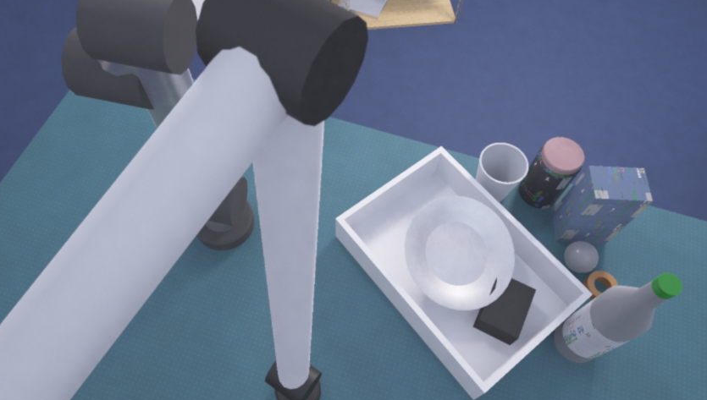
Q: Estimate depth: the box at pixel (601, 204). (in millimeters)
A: 892
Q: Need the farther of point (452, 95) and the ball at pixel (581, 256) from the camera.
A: point (452, 95)
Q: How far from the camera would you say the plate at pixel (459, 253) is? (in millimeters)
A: 945
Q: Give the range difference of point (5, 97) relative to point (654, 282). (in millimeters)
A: 1406
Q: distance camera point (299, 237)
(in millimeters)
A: 379
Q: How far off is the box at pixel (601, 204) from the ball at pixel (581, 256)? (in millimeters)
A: 116
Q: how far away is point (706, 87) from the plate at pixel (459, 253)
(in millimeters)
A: 1913
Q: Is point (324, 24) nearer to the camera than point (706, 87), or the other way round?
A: point (324, 24)
